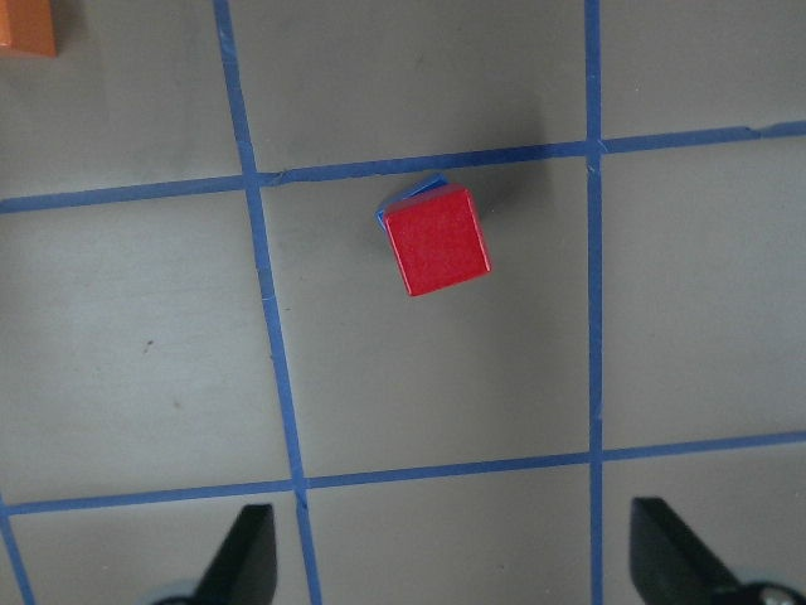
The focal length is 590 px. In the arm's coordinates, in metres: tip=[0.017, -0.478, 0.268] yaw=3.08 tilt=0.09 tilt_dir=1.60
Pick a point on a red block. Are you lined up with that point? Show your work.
Red block: at (432, 227)
Going straight down, the gripper lands at: (419, 306)
Error right in the picture ≈ 0.006 m
Error up in the picture ≈ 0.064 m
Picture right, in the arm's axes = (cos(yaw), sin(yaw)) = (cos(3.08), sin(3.08)) = (-0.998, 0.062)
Picture up, in the arm's axes = (-sin(yaw), cos(yaw)) = (-0.062, -0.998)
Move = error right · picture right + error up · picture up = 0.006 · (-0.998, 0.062) + 0.064 · (-0.062, -0.998) = (-0.010, -0.064) m
Goal = tip + move = (0.017, -0.478) + (-0.010, -0.064) = (0.007, -0.542) m
Length of the move = √((-0.010)² + (-0.064)²) = 0.065 m
Lined up (within 0.02 m)? 0.065 ≥ 0.02, so no
